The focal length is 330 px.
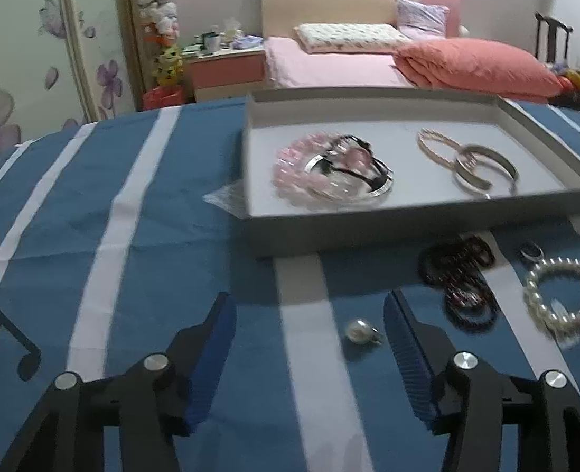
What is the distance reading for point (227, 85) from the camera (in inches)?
70.83

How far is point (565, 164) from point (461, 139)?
12.5 cm

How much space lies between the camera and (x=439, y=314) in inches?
6.57

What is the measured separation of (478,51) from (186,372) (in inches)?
58.90

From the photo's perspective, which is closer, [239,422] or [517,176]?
[239,422]

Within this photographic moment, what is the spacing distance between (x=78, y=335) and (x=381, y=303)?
182 millimetres

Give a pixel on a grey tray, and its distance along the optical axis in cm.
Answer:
(418, 228), 19.5 cm

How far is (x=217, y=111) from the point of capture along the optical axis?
1.211ft

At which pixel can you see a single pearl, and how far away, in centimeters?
(362, 330), 15.5 centimeters

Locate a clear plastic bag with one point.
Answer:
[222,197]

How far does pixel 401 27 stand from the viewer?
1.771 m

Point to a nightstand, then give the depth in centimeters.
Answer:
(227, 69), 172.5 centimeters

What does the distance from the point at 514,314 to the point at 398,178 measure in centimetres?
14.6

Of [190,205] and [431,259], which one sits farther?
[190,205]

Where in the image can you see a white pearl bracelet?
[561,297]

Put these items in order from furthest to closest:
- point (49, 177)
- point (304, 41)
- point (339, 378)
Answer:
point (304, 41)
point (49, 177)
point (339, 378)

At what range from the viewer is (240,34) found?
1.773m

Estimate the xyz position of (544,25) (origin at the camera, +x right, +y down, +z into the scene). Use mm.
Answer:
(1985, -1646, 1541)

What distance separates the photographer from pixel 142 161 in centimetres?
29.3

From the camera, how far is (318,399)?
13.9cm

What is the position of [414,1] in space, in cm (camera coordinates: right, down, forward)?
(83.0, -159.8, 167.6)

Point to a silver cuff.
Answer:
[486, 172]

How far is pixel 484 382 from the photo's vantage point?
0.062 metres
